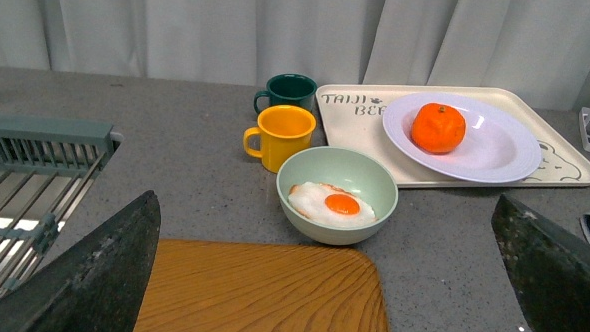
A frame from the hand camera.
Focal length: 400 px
**Calculate the gripper-frame translation, excluding approach, that aligns the gripper with the wooden board at (x=225, y=304). (in centimeters) Digits only. Count right and down as positive.**
(-6.6, 25.5)

**Please say if the green bowl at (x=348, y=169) is on the left or right of the tool.**
right

**How much more must the gripper move forward for its fingers to be level with the wooden board at (x=225, y=304), in centimeters? Digits only.**
16.1

**The green bowl — how far ahead of the fingertips along the approach axis, in centimeters? Digits only.**
33.6

